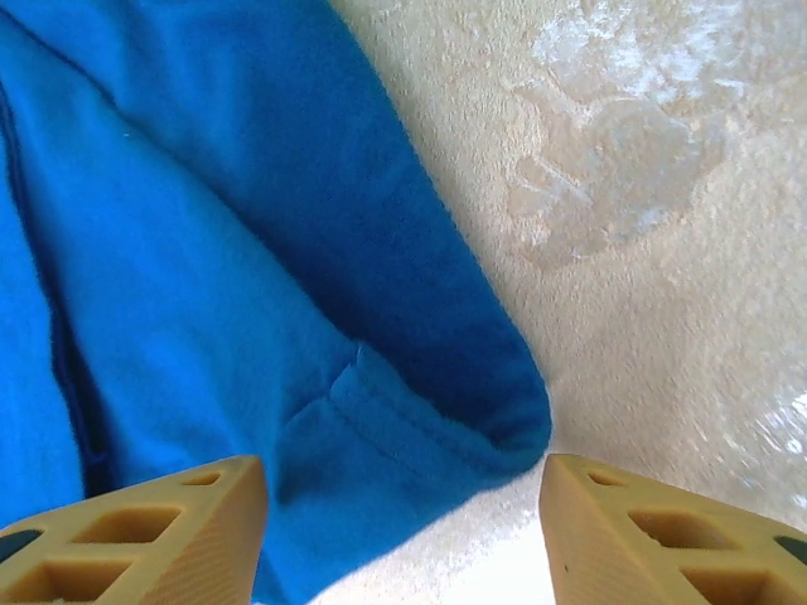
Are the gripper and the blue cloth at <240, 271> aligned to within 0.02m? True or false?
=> false
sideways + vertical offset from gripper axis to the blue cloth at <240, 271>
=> 0.035m left / 0.030m up
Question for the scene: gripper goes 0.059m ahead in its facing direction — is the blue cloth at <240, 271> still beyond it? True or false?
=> false
